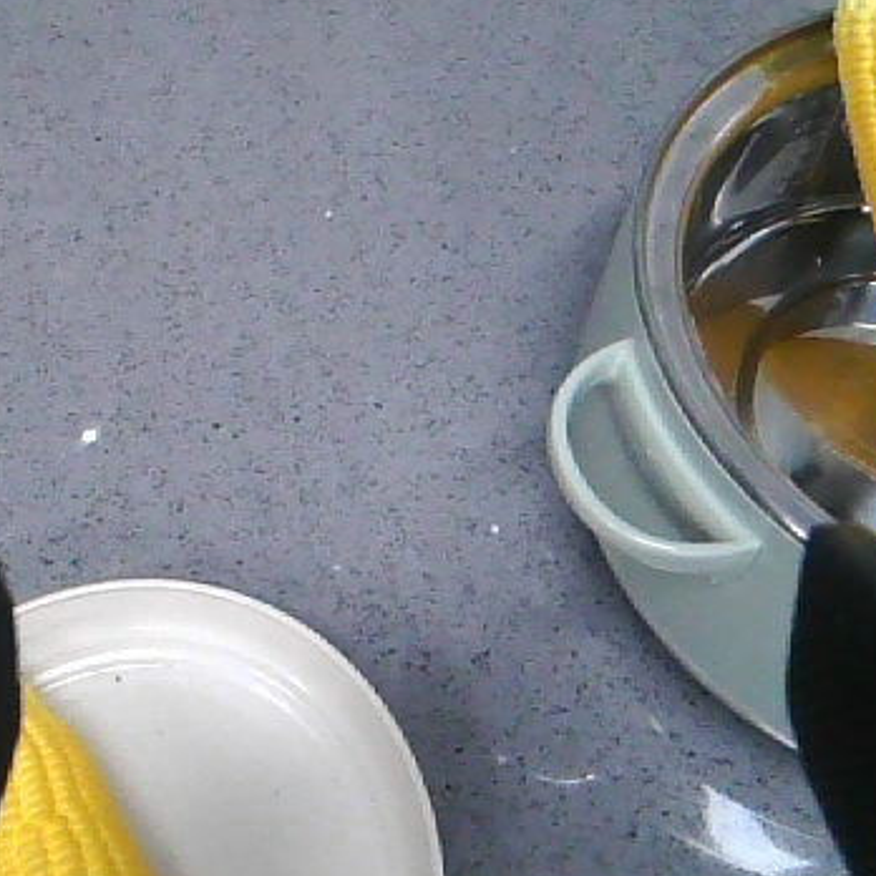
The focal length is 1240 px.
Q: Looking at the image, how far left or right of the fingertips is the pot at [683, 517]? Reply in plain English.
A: Just about 8 cm right.
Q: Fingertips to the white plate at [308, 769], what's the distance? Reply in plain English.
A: roughly 29 cm
